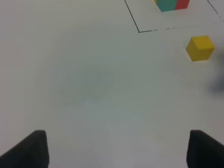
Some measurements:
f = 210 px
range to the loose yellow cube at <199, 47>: 45.9 cm.
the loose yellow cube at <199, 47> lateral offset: Right by 18.2 cm.
